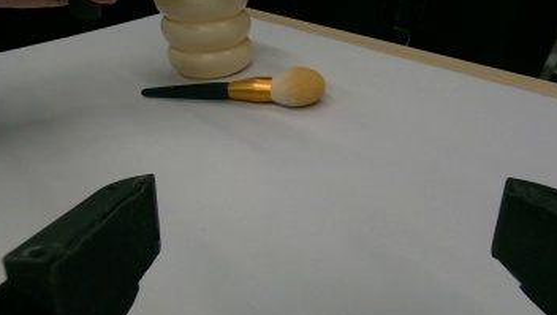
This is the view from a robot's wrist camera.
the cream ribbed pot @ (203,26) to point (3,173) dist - 22.4 cm
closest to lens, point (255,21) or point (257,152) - Point (257,152)
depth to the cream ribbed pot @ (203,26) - 36.7 cm
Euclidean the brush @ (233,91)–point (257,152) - 9.3 cm
